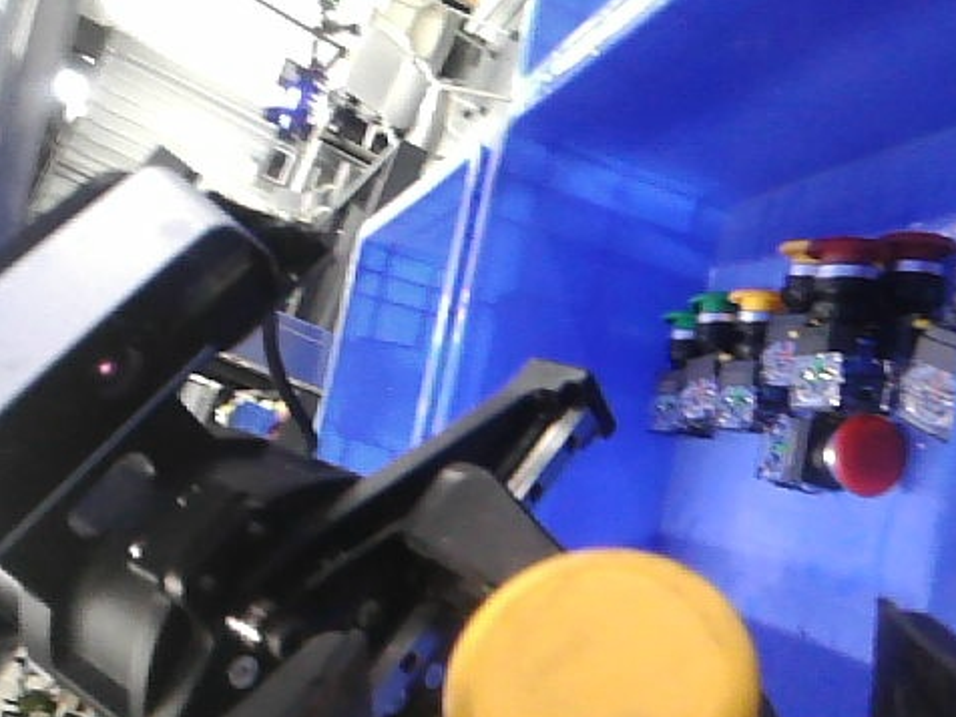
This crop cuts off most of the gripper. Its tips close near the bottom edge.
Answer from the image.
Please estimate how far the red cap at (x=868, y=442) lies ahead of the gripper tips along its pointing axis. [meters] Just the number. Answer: 0.325
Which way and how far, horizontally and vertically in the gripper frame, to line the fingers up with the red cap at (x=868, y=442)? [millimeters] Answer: 117 right, then 96 down
